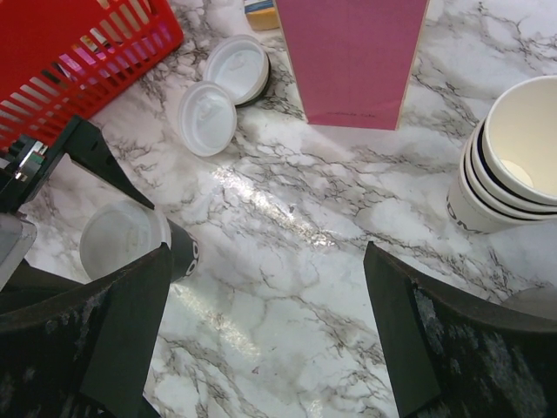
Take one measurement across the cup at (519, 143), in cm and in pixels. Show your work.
True size: about 7.5 cm
Edge pixels: (519, 84), (519, 197)
Size in pixels = 197 - 84 = 113 px
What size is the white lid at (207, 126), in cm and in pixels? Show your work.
True size: about 9.2 cm
Edge pixels: (207, 82), (207, 156)
Size in pixels = 156 - 82 = 74 px
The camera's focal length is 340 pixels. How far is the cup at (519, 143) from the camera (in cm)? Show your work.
Depth = focal length * true size / size in pixels = 340 * 7.5 / 113 = 22.6 cm
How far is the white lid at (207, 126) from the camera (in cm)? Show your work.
Depth = focal length * true size / size in pixels = 340 * 9.2 / 74 = 42.3 cm
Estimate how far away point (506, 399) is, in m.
0.060
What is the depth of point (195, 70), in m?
0.492
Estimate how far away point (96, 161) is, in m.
0.231
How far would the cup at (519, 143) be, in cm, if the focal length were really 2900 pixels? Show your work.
Depth = focal length * true size / size in pixels = 2900 * 7.5 / 113 = 192.5 cm
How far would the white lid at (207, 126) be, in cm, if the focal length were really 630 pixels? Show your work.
Depth = focal length * true size / size in pixels = 630 * 9.2 / 74 = 78.3 cm
